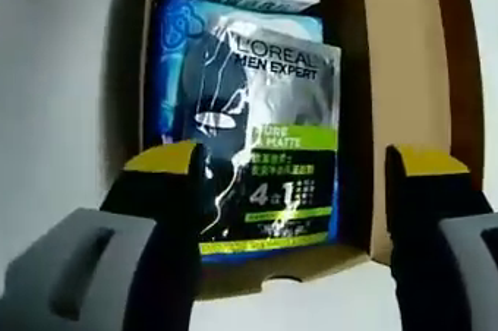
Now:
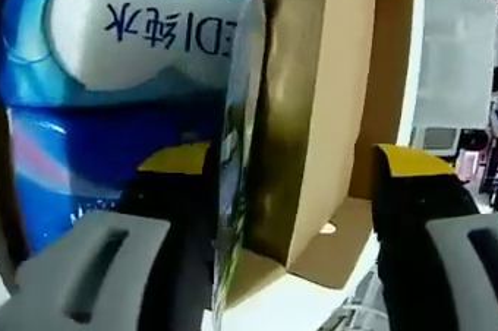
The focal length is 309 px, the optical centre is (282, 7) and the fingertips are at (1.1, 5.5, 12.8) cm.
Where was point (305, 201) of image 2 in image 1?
[377, 201]
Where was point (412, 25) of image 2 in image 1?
[478, 40]
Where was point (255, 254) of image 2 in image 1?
[344, 244]
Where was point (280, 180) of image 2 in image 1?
[359, 186]
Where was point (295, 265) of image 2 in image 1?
[378, 254]
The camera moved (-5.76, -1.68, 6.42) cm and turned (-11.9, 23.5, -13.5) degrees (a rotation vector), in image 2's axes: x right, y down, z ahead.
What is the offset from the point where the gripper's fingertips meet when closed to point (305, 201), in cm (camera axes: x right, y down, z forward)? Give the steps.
In image 1: (377, 201)
Lens distortion: too large to triangulate
Depth ≈ 17.3 cm
Right of the camera ≈ 1.5 cm
Down from the camera ≈ 12.7 cm
From the fingertips = (right, down, depth) - fingertips = (1.5, 12.7, 17.3) - (1.1, 5.5, 12.8) = (0.4, 7.2, 4.5) cm
Between the fingers? no
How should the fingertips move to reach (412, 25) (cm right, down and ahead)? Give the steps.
In image 1: (478, 40)
Lens distortion: too large to triangulate
Depth ≈ 30.1 cm
Right of the camera ≈ 13.5 cm
Down from the camera ≈ 1.8 cm
From the fingertips = (right, down, depth) - fingertips = (13.5, 1.8, 30.1) - (1.1, 5.5, 12.8) = (12.4, -3.7, 17.3) cm
Between the fingers? no
